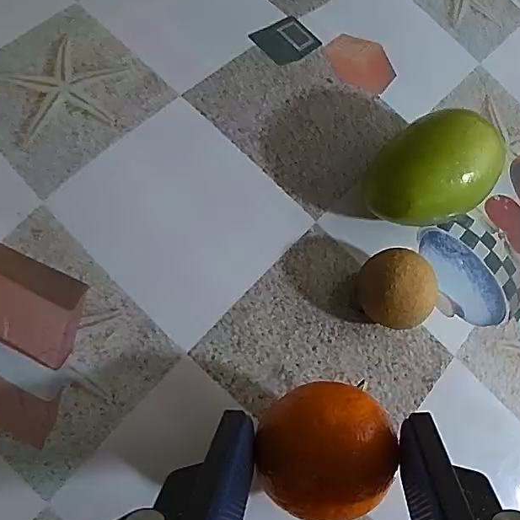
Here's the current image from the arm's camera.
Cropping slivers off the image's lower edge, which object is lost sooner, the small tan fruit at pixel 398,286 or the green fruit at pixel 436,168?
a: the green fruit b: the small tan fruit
b
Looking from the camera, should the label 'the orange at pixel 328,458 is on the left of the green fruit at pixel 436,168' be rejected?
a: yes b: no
b
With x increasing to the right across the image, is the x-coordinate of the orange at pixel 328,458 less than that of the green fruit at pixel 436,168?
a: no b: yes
b
